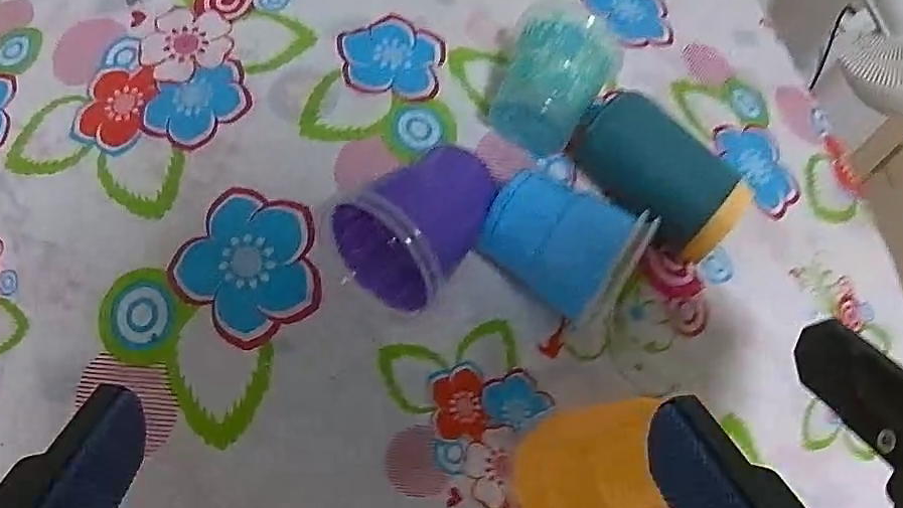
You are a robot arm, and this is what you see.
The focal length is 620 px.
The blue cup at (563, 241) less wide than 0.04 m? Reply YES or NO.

NO.

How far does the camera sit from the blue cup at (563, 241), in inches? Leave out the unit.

12.1

